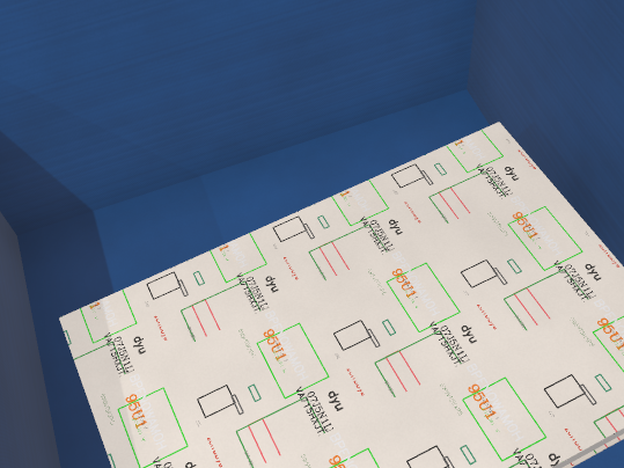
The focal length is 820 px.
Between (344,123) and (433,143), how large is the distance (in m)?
0.06

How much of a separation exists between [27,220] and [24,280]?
0.04 m

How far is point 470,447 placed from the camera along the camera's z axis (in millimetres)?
293

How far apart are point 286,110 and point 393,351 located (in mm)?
195

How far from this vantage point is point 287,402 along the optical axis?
0.31 meters

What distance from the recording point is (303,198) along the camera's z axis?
0.47 metres

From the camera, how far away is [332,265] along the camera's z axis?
342mm

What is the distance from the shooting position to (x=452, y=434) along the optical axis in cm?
29.6

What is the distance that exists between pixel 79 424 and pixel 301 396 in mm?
151

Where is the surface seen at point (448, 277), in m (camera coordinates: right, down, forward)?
(0.056, 0.018, 0.334)

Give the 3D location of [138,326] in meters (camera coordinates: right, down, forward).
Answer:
(-0.071, 0.037, 0.334)

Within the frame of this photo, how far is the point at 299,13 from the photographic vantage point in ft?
1.36

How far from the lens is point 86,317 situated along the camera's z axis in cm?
33.8

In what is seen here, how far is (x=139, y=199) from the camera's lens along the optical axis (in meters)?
0.48

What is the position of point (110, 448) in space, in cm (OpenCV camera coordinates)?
(-7.5, 8.0, 30.5)

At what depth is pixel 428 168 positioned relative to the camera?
0.37 metres
